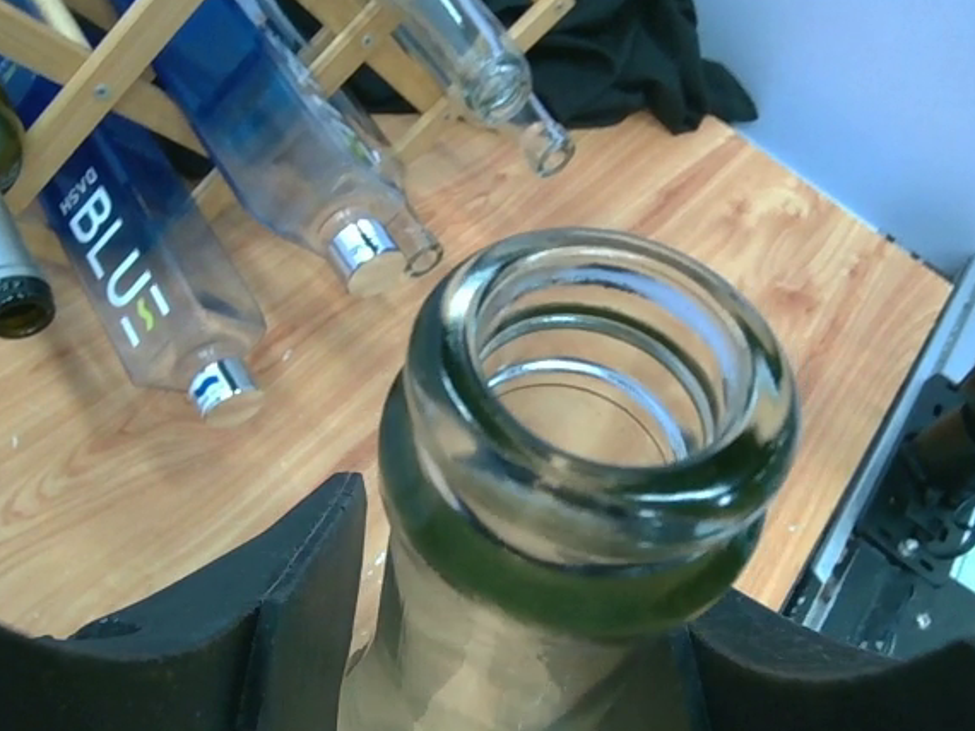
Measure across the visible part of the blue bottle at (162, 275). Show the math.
Real size ≈ 7.4 cm
Edges: (98, 313), (218, 243)
Size in the image = √((218 - 98)² + (313 - 243)²) = 139 px
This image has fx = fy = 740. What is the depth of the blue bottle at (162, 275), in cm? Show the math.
Depth = focal length × real size / size in the image = 740 × 7.4 / 139 = 39.4 cm
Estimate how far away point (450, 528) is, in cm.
7.8
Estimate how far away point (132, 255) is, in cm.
38.3
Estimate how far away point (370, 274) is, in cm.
35.7
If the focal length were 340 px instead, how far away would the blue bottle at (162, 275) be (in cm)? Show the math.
Depth = focal length × real size / size in the image = 340 × 7.4 / 139 = 18.1 cm
